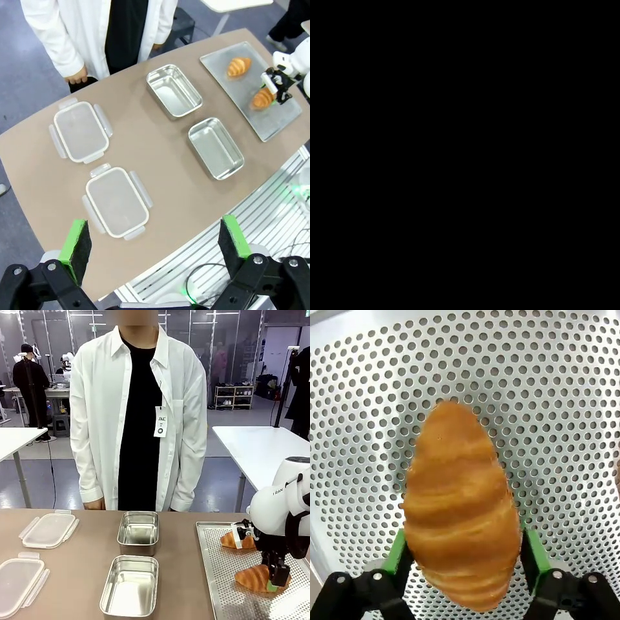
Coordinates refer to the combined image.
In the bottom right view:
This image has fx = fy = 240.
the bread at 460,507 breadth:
0.060 m.
